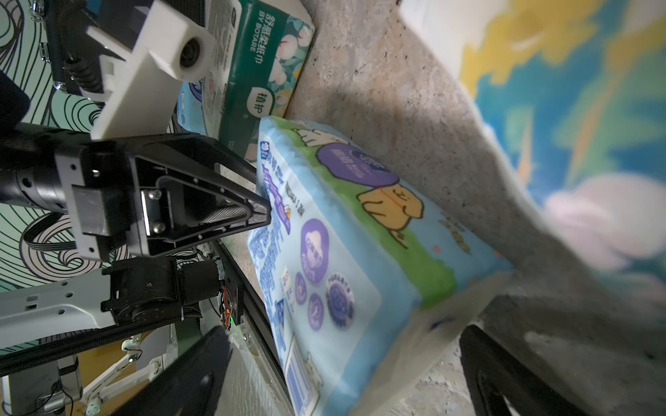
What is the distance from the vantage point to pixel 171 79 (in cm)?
15.9

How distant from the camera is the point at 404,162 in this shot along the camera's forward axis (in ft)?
0.421

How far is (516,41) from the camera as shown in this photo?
82 mm

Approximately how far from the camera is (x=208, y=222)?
161 millimetres

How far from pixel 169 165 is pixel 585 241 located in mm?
197

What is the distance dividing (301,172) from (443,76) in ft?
0.257

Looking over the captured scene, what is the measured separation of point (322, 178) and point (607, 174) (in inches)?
3.56

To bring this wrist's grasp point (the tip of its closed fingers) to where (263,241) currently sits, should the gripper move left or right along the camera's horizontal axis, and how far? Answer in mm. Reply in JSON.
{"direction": "left", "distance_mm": 48}

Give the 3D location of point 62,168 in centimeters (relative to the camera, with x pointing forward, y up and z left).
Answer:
(12.7, 1.9, 15.0)

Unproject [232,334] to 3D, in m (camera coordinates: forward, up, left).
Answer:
(0.364, -0.188, 0.167)

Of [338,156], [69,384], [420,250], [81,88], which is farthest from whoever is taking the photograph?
[69,384]

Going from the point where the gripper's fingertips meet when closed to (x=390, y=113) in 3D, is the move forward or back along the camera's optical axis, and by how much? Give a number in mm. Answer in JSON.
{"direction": "forward", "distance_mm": 39}

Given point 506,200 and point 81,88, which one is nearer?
point 506,200

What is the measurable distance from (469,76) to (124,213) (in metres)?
0.203

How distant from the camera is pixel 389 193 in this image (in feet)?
0.329

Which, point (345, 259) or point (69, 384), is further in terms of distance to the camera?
point (69, 384)

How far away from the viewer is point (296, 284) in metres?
0.105

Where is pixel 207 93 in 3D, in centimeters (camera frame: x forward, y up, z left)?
(21.8, 9.7, 12.3)

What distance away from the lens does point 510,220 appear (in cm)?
9.3

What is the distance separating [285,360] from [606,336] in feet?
0.398

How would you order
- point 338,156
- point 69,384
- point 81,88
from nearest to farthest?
point 338,156 < point 81,88 < point 69,384

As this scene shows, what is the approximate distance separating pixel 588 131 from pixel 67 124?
75.9cm

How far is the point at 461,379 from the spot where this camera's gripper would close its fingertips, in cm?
6.4

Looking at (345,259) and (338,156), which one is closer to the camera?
(345,259)

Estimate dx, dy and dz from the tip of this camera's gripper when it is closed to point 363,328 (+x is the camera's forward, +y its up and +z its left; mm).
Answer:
(-25, 16, -7)

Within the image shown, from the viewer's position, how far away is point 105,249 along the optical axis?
14.8 cm

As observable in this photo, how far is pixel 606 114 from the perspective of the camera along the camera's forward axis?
0.222ft
